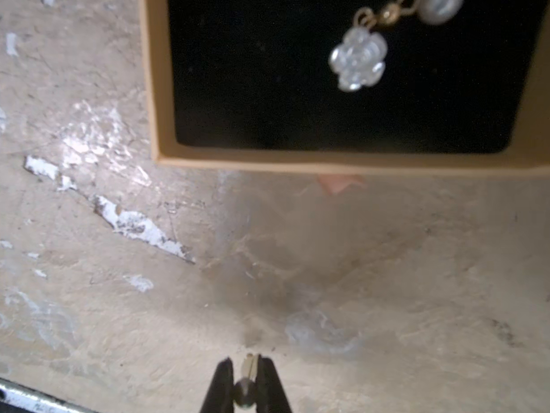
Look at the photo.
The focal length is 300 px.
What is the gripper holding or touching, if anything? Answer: It seems to be holding a small gold-colored piece between its dark tips.
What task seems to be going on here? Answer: Handling small jewelry
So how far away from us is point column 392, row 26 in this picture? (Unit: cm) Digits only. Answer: 8.5
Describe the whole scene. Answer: A worn, beige surface with chipped white patches fills most of the view. At the top is part of a tan box with a black interior, holding a piece of jewelry with a white flower-shaped bead, a gold bead and a pearl-like bead. The dark tips of a gripper show at the bottom, with a small gold-colored piece between them.
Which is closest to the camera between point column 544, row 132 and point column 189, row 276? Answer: point column 544, row 132
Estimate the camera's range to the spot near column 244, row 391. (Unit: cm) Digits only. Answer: 8.7
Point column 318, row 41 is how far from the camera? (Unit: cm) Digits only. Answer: 8.6
